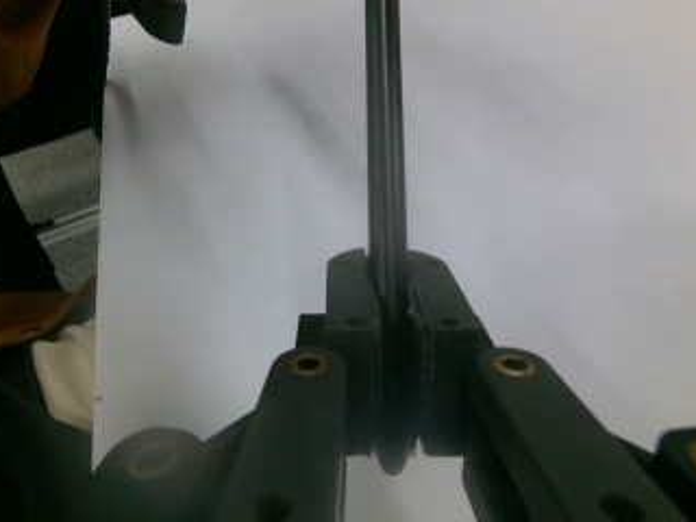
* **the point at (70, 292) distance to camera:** 0.421 metres
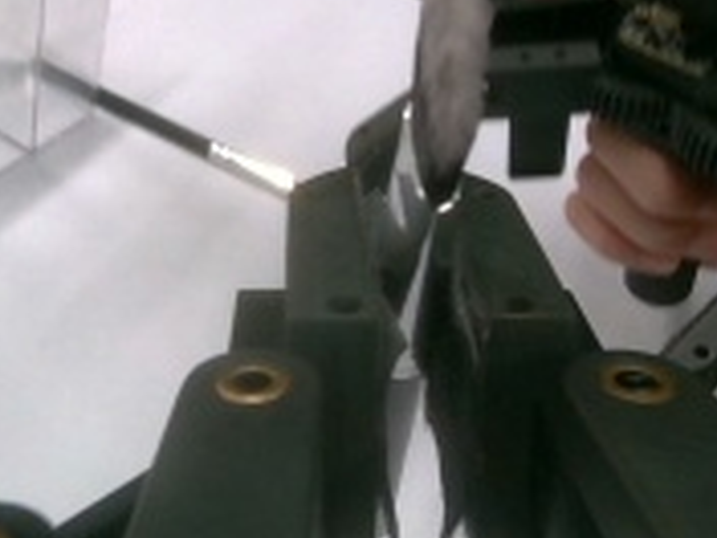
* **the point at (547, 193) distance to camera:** 0.438 metres
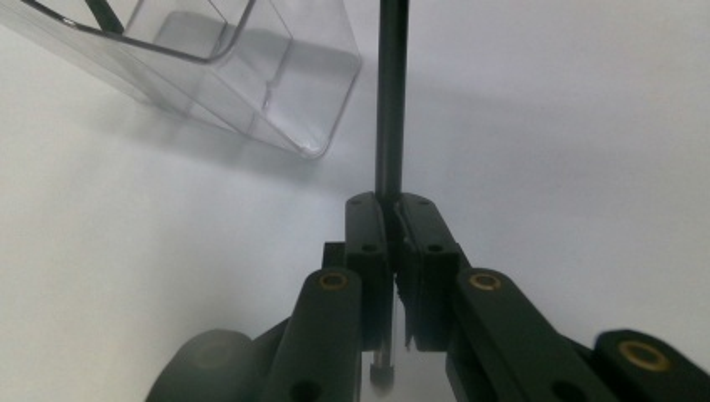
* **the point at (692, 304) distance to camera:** 0.131 metres
